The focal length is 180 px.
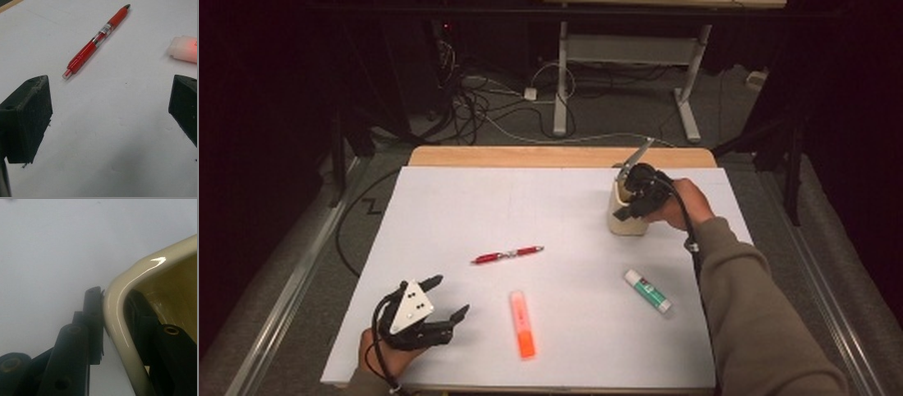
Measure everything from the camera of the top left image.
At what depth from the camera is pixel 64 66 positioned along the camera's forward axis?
0.208 meters

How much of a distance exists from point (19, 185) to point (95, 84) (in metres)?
0.108

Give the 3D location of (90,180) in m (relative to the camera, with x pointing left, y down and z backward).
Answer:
(0.005, 0.058, -0.125)

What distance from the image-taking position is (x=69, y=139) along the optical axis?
0.149 m

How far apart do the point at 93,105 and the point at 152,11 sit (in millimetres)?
165

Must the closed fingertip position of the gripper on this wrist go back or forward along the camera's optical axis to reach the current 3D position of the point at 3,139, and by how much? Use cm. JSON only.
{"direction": "back", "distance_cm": 3.4}

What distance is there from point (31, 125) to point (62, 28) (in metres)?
0.218

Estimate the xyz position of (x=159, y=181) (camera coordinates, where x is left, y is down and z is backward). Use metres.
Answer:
(-0.040, 0.054, -0.115)

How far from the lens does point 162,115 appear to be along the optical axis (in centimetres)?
14.3

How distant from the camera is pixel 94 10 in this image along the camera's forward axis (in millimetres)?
276

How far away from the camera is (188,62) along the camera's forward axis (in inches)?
6.74

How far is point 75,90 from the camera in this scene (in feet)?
0.595

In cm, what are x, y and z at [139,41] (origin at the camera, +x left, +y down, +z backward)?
(-4.8, -6.6, -20.6)

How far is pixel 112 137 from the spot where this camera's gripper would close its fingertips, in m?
0.049

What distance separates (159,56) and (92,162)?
0.413ft

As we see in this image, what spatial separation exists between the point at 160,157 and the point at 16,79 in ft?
0.589

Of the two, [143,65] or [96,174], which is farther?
[143,65]

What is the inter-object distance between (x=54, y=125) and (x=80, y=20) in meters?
0.179

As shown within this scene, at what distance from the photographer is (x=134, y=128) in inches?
5.58

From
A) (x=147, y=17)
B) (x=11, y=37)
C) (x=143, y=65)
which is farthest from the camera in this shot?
(x=11, y=37)

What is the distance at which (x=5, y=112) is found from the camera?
0.071 meters

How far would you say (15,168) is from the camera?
0.143m

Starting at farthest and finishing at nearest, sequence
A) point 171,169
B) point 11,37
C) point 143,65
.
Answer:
point 11,37 > point 143,65 > point 171,169

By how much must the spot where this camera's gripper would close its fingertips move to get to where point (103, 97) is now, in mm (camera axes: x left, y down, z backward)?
(2, 4, -60)

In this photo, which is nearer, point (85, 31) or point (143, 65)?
point (143, 65)

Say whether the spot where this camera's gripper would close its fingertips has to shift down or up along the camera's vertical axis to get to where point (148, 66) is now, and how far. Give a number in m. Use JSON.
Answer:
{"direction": "up", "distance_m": 0.027}

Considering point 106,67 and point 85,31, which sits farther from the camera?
point 85,31
